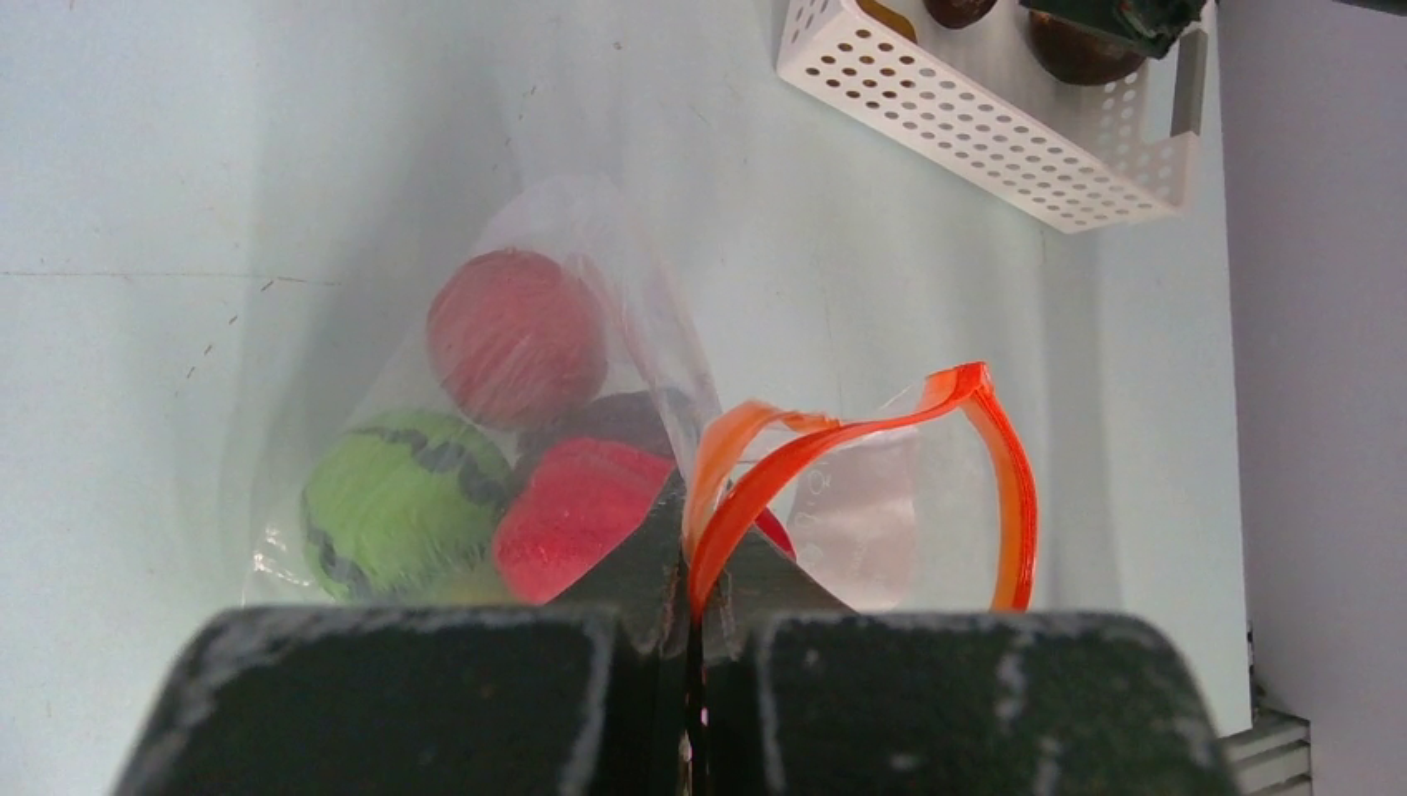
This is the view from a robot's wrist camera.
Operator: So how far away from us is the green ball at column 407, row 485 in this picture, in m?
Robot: The camera is 0.302 metres from the green ball at column 407, row 485.
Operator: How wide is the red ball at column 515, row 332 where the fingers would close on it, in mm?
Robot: Somewhere near 83 millimetres.
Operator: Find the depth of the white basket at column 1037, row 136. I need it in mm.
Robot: I'd estimate 416 millimetres.
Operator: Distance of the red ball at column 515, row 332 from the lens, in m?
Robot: It's roughly 0.339 metres from the lens.
